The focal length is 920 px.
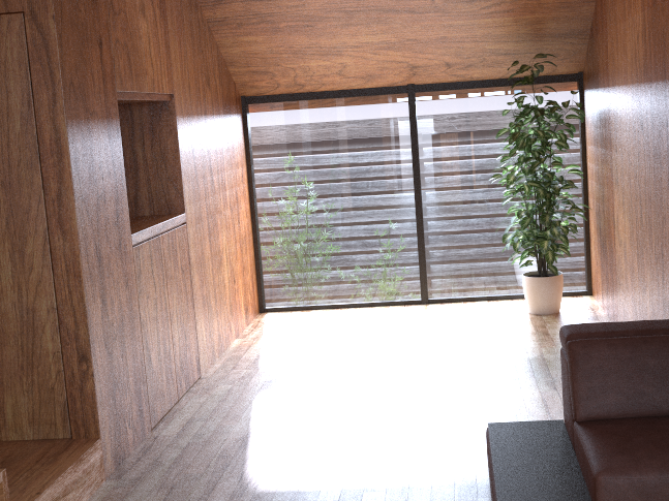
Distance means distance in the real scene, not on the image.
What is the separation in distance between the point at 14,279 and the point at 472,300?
3607 millimetres

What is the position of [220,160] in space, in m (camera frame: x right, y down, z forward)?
(-0.71, -0.57, 5.82)

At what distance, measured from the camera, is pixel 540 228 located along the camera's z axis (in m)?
5.89

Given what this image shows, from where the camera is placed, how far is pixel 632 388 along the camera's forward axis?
9.96 ft

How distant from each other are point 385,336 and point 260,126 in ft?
6.01

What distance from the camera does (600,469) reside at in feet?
8.78

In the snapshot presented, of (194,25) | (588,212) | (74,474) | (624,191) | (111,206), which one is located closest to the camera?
(74,474)

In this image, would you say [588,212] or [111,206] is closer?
[111,206]

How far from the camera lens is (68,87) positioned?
3585 mm

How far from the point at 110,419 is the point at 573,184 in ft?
10.8

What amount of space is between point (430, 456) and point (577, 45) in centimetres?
329

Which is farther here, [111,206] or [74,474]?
[111,206]

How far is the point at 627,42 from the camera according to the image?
4.56m

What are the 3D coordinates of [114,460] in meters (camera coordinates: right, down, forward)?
(-0.90, 0.86, 3.86)

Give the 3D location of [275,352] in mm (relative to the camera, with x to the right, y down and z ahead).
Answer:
(-349, 609, 5530)

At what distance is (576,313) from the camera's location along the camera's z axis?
5.88 meters

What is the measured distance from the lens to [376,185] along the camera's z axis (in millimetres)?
6477

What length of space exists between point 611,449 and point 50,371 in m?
2.18

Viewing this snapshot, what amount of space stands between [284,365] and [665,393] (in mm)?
2623

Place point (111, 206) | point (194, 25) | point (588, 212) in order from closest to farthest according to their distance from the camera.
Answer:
point (111, 206) → point (194, 25) → point (588, 212)

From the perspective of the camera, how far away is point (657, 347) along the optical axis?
121 inches

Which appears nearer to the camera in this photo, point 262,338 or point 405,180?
point 262,338

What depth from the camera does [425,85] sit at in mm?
6303
